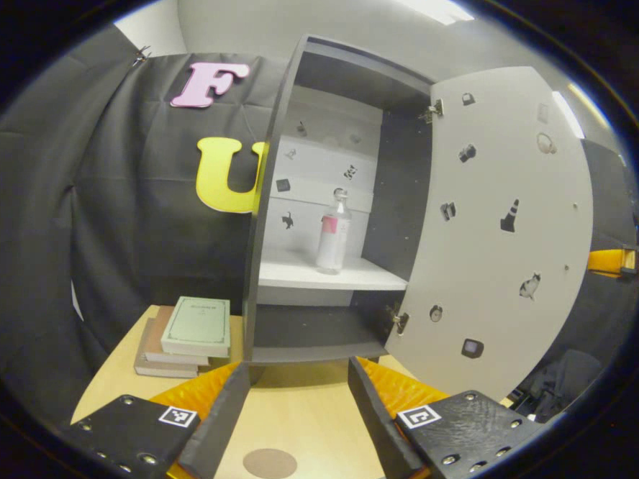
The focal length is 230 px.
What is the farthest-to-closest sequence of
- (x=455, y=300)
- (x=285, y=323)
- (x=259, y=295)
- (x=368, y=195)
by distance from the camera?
(x=368, y=195), (x=259, y=295), (x=285, y=323), (x=455, y=300)

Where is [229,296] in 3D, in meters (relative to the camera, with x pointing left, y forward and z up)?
(0.351, 0.829, -0.256)

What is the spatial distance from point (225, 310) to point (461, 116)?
2.883 ft

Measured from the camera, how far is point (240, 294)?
2.765ft

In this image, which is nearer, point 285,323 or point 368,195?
point 285,323

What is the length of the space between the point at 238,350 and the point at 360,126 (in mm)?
940

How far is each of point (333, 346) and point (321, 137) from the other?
0.703m

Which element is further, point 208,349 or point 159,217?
point 159,217

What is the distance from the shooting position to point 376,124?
2.405 feet

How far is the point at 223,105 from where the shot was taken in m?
0.732

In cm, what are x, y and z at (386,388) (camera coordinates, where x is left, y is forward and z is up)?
(-4.0, 10.0, -9.4)

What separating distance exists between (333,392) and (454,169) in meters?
0.687

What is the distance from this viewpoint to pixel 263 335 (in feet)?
1.709

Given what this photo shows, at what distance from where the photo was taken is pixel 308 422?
1.196 feet

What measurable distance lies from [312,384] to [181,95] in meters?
1.278

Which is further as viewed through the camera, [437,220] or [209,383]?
[437,220]

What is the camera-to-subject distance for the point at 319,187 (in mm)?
705

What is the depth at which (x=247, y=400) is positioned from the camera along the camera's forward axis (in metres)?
0.403

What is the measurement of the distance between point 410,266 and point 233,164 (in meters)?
0.717

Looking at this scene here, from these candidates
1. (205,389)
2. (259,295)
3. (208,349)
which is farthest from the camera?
(259,295)

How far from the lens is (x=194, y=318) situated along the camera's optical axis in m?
0.542

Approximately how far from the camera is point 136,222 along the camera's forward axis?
0.645m

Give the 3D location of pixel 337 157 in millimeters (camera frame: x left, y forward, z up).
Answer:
(-62, 708, 306)
